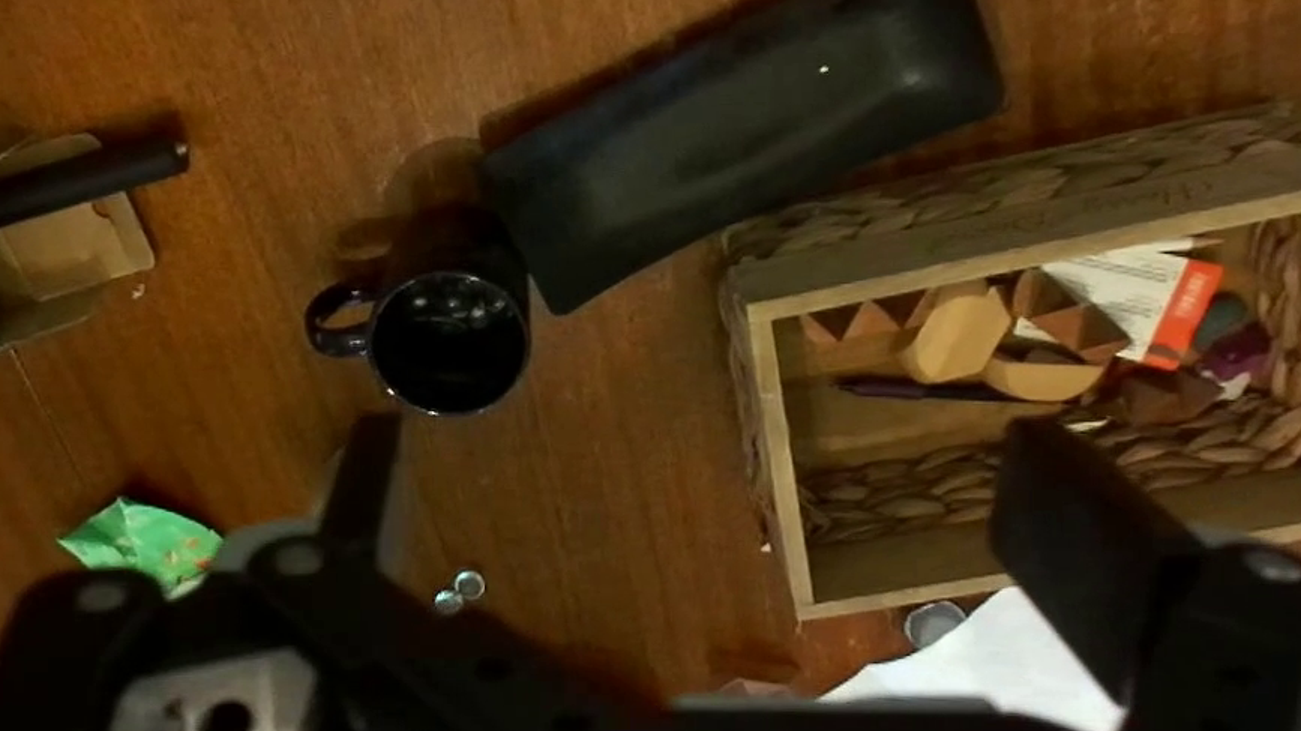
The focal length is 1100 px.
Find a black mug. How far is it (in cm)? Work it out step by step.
Location: (443, 335)
Opposite edges: (375, 373), (521, 260)
Apparent size = sqrt((521 - 375)^2 + (373 - 260)^2) = 185 px
Real size: about 9.5 cm
Depth = focal length * real size / apparent size = 1100 * 9.5 / 185 = 56.5 cm
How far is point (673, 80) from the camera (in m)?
0.56
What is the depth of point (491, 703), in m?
0.09
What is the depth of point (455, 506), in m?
0.71
